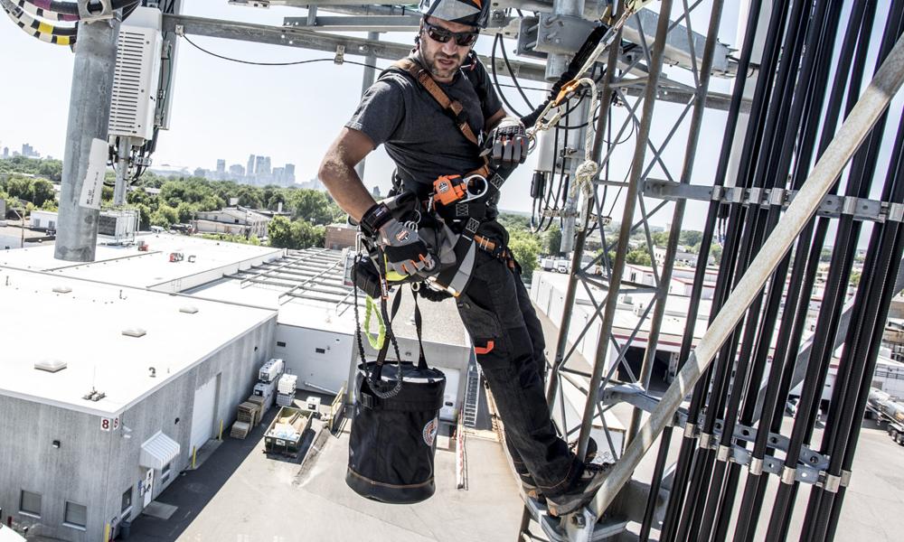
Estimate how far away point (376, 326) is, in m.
3.746
